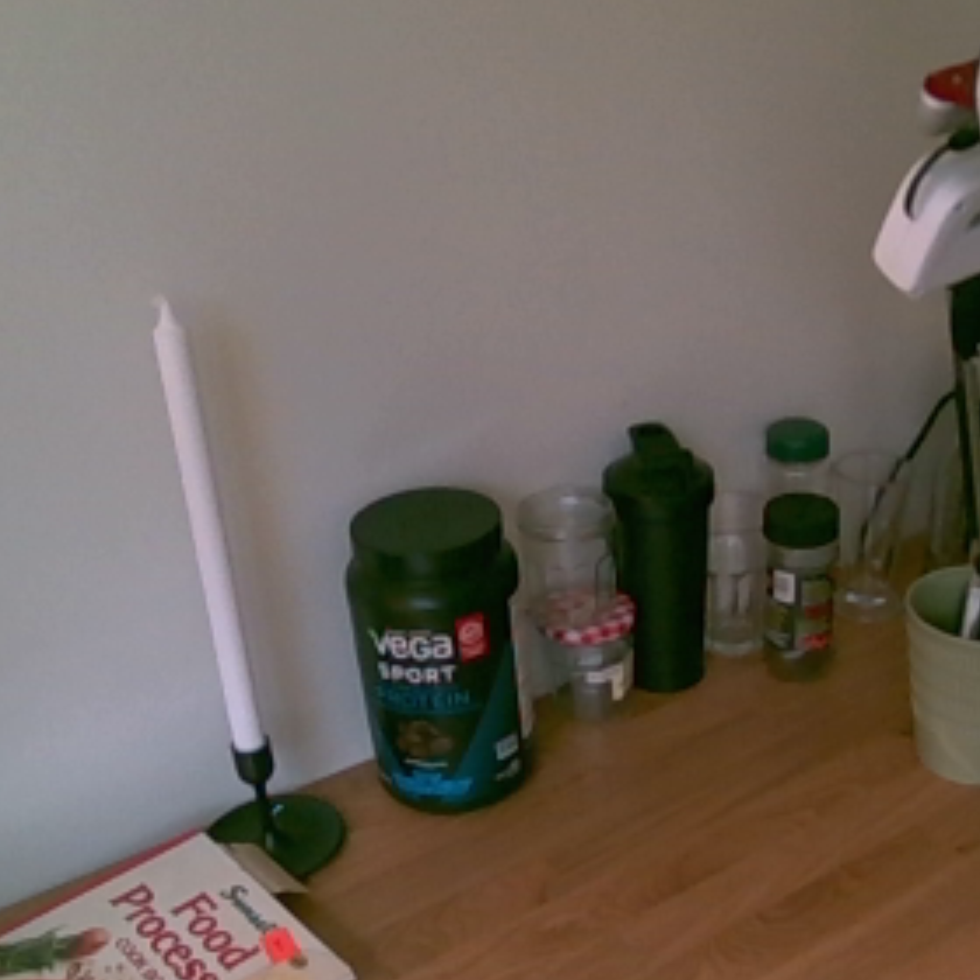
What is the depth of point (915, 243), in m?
0.745
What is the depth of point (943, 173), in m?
0.720
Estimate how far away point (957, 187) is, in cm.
72.0
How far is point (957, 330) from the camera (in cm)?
88.5
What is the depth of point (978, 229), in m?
0.756
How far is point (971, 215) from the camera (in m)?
0.740
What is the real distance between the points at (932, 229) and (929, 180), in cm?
2.6
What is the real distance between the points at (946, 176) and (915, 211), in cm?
2.4
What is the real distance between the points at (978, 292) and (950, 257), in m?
0.085
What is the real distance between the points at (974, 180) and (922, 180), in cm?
2.9
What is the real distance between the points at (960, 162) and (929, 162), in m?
0.023
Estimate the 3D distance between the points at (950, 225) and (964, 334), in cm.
15.1
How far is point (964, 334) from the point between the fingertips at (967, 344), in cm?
1.8
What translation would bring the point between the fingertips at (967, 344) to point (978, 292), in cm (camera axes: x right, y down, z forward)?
-0.5, -2.1, -5.6
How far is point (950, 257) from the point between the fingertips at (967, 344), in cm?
14.1
